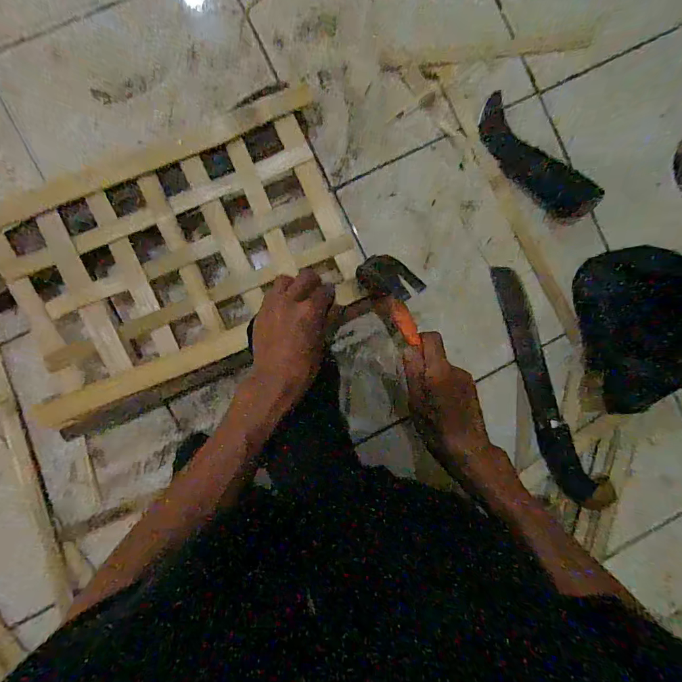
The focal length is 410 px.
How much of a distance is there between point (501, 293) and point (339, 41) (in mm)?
370

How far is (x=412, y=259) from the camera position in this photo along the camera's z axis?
515mm

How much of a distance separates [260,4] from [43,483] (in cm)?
61.9

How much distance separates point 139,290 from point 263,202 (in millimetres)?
163

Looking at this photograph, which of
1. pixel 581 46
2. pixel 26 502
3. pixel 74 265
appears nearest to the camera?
pixel 74 265

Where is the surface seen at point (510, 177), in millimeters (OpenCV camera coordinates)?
(216, -208, 516)

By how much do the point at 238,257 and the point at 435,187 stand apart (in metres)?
0.262

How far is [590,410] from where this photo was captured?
53.2cm

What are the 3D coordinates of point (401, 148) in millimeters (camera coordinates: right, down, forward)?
(75, -239, 503)

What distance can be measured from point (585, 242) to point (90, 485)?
68.2 cm

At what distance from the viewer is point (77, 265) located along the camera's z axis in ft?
1.387

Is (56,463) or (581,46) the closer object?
(56,463)

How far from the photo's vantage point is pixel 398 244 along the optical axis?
20.08 inches

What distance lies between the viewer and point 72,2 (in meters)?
0.476

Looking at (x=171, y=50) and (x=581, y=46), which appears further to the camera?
(x=581, y=46)

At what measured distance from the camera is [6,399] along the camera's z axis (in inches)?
17.77

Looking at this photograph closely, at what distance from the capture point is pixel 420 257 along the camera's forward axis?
51.6cm

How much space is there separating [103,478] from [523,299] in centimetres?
56.3

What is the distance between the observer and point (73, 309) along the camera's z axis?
42.7 cm

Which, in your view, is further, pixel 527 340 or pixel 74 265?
pixel 527 340

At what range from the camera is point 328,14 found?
19.26 inches

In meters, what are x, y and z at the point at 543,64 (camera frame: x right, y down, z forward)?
(0.259, -0.353, 0.518)

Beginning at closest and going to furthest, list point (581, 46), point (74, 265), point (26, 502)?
1. point (74, 265)
2. point (26, 502)
3. point (581, 46)
